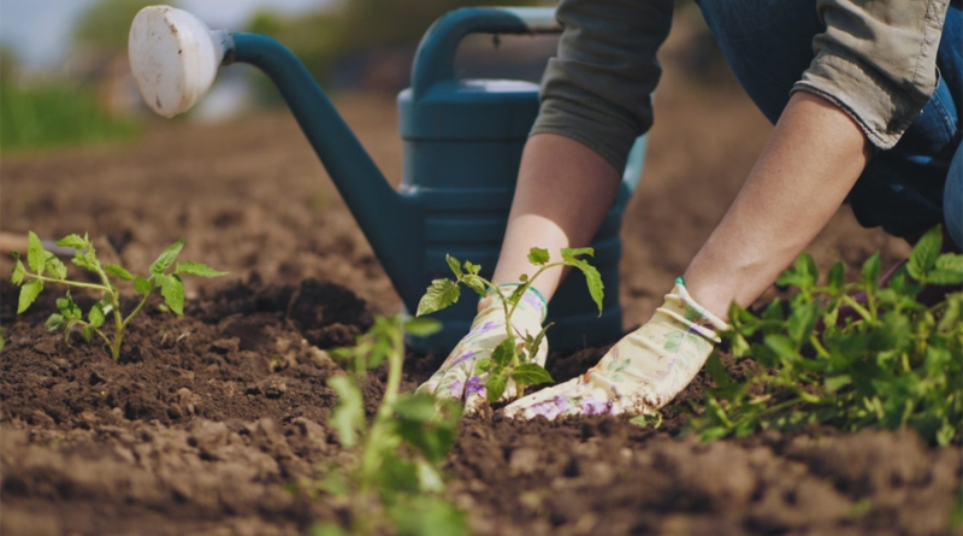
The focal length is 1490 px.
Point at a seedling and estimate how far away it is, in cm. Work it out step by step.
Location: (106, 287)
Edge pixels: (10, 280), (222, 275)
Size in the image = sqrt((222 - 10)^2 + (280 - 275)^2) = 212 px
Physical size ≈ 18.6 cm
Distance = focal length * physical size / size in the image = 1490 * 18.6 / 212 = 130.7 cm
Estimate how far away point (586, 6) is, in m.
1.420
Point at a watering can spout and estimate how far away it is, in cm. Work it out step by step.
Location: (350, 168)
Edge pixels: (143, 9), (423, 245)
Size in the image = sqrt((423 - 143)^2 + (245 - 9)^2) = 366 px
Physical size ≈ 35.7 cm
Distance = focal length * physical size / size in the image = 1490 * 35.7 / 366 = 145.3 cm
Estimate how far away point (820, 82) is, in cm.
116.9
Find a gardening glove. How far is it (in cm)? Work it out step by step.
Location: (637, 366)
Edge pixels: (507, 414), (721, 320)
Size in the image = sqrt((721 - 507)^2 + (414 - 320)^2) = 234 px
Physical size ≈ 19.0 cm
Distance = focal length * physical size / size in the image = 1490 * 19.0 / 234 = 121.0 cm
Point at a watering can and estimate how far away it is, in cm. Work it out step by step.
Location: (436, 154)
Edge pixels: (143, 10), (616, 274)
Size in the image = sqrt((616 - 143)^2 + (274 - 10)^2) = 542 px
Physical size ≈ 54.8 cm
Distance = focal length * physical size / size in the image = 1490 * 54.8 / 542 = 150.6 cm
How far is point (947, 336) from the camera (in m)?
1.047
